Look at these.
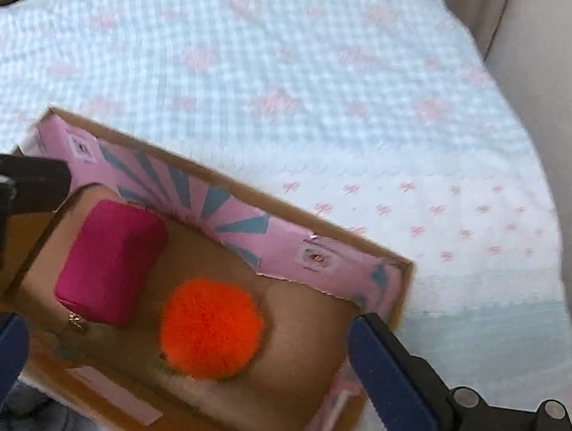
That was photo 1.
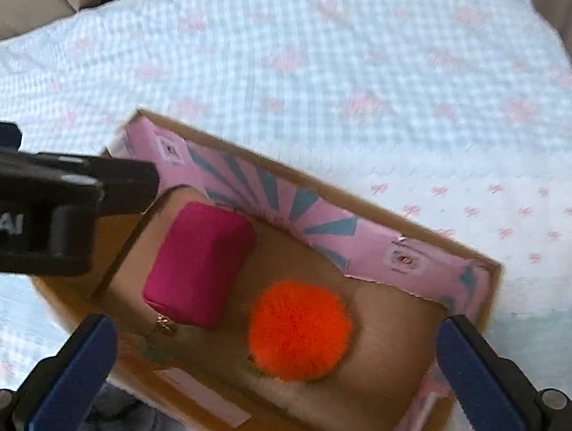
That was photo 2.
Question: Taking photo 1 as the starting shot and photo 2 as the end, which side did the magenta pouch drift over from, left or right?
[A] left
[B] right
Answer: [A] left

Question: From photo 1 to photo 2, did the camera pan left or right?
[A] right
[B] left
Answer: [B] left

